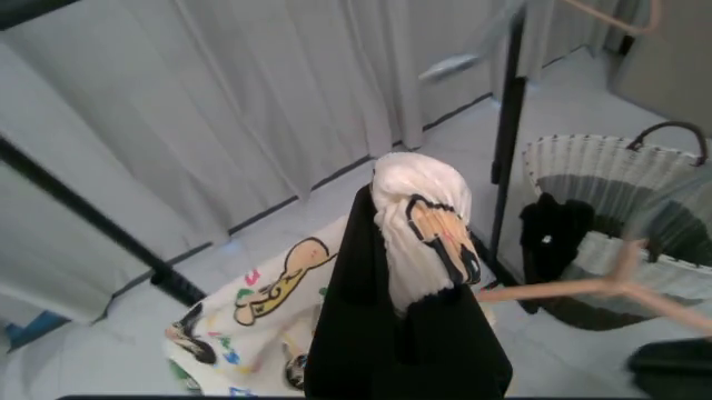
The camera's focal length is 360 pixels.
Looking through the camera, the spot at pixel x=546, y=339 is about 107.0cm away.
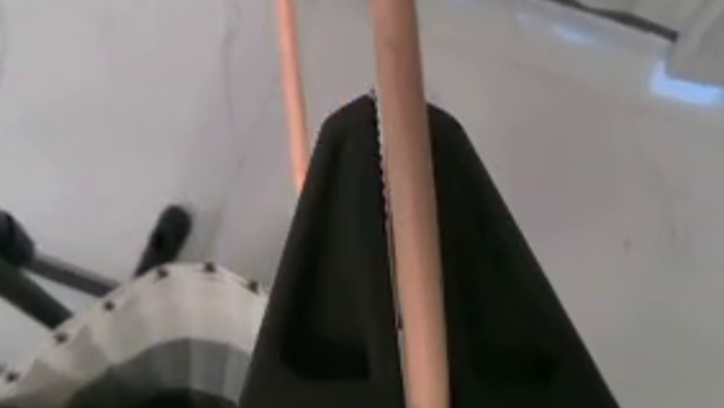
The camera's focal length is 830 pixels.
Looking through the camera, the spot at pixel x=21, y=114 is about 111.1cm away.
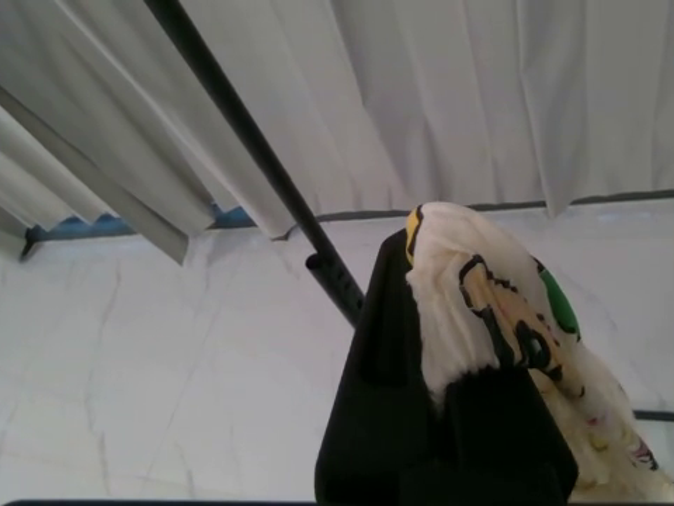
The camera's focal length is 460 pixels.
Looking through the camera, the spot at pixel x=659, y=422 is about 92.3cm away.
